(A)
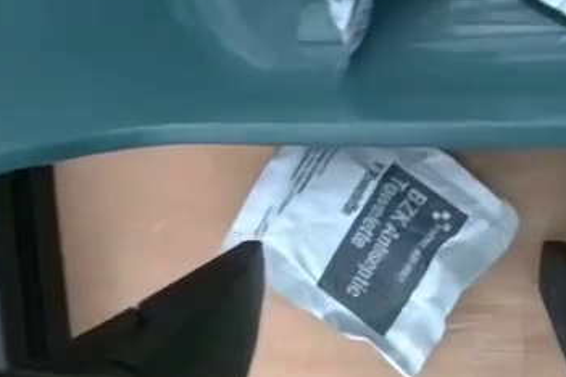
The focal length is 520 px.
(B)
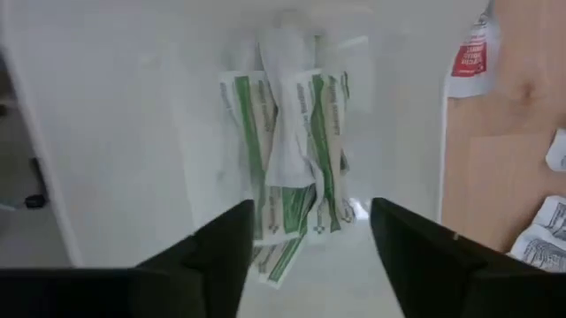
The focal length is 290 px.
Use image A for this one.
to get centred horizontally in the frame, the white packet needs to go left.
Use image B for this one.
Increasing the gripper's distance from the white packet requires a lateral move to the left.
